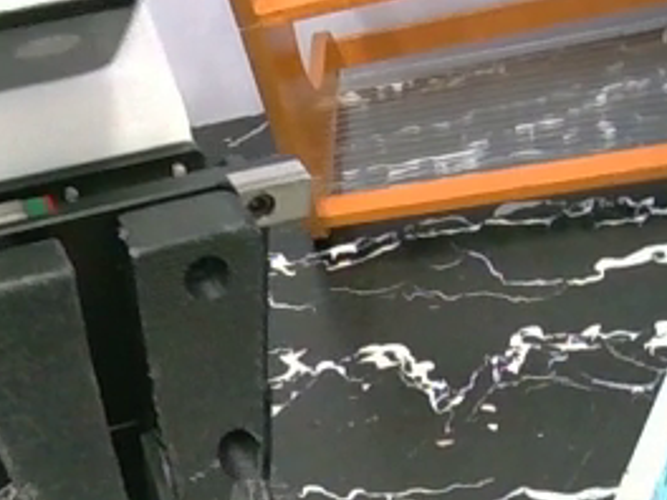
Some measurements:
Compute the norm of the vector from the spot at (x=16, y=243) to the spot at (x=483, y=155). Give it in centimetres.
48.4 centimetres
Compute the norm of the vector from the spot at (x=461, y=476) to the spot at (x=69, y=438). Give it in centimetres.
33.7 centimetres
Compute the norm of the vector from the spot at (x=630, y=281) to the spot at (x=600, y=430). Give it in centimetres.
9.7 centimetres
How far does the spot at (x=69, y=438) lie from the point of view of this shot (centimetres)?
16.0 centimetres
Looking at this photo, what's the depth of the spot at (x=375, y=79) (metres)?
0.717 metres
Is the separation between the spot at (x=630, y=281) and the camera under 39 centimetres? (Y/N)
N
